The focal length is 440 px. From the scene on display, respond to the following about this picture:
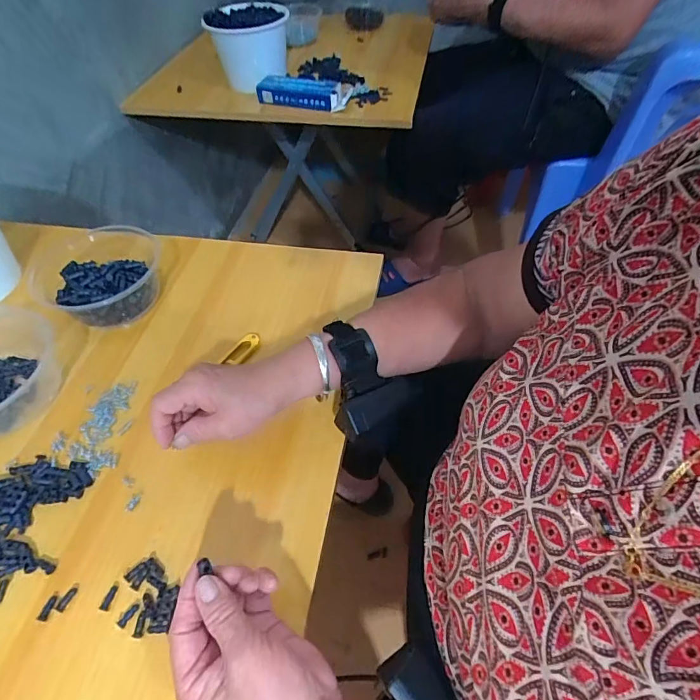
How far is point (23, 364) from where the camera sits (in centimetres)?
45.1

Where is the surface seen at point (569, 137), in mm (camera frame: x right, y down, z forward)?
(346, -336, 695)

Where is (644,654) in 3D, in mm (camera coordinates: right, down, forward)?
(103, 106, 153)

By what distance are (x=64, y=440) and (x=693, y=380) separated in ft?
1.506

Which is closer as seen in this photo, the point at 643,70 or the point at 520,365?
the point at 520,365

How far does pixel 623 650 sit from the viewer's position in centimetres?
16.1

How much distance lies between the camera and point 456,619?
26.3cm

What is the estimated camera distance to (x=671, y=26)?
0.567m

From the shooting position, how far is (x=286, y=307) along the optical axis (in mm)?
500

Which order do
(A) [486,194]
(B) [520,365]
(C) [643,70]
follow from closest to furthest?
(B) [520,365] < (C) [643,70] < (A) [486,194]

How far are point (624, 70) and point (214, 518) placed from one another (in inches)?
29.87

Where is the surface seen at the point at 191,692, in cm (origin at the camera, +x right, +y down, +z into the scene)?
(-8.8, 19.0, 24.4)

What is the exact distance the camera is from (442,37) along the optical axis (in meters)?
0.778

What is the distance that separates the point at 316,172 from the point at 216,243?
0.554 meters

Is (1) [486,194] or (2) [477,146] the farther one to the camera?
(1) [486,194]

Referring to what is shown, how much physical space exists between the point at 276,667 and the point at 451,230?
1125mm

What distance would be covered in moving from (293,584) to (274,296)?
30.0 cm

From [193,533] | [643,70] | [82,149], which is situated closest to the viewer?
[193,533]

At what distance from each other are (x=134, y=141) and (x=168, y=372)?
65.9 cm

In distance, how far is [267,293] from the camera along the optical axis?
0.508 meters

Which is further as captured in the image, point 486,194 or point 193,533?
point 486,194

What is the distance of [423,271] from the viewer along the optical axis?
1082 mm

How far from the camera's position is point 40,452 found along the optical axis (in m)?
0.395
